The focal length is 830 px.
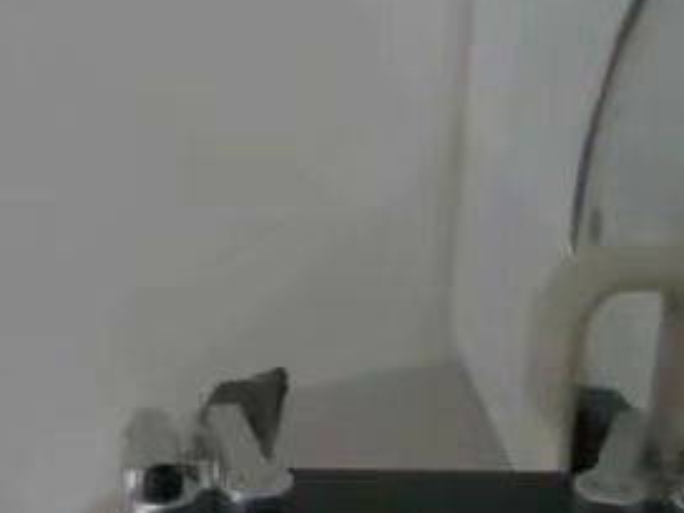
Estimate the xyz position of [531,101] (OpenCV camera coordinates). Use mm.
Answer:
(91, -74, 389)

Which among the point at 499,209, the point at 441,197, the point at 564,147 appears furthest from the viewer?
the point at 441,197

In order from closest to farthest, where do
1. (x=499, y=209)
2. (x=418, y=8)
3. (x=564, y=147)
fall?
(x=564, y=147) < (x=499, y=209) < (x=418, y=8)

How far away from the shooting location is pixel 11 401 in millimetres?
574

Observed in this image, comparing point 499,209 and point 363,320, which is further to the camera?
point 363,320

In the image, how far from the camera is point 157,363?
572 mm

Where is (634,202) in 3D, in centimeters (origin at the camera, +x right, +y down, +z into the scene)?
(10.2, -1.9, 28.2)

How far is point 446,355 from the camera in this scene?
0.59 m

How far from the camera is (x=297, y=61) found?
50.0cm

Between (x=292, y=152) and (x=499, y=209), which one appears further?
(x=292, y=152)

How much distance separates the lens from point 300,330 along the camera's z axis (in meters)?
0.57

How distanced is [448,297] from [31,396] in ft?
0.95

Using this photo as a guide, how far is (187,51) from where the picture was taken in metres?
0.49

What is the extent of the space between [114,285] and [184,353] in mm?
67

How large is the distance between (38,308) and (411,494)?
1.428 feet

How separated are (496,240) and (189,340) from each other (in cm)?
22.8

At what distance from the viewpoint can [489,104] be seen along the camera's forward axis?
46.2 cm

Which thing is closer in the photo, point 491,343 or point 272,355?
point 491,343

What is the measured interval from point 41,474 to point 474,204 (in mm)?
355

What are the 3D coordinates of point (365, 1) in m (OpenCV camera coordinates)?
(0.015, -0.154, 0.489)

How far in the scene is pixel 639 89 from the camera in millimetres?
272

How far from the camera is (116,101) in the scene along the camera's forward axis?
0.50 meters

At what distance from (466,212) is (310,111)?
11.6 centimetres
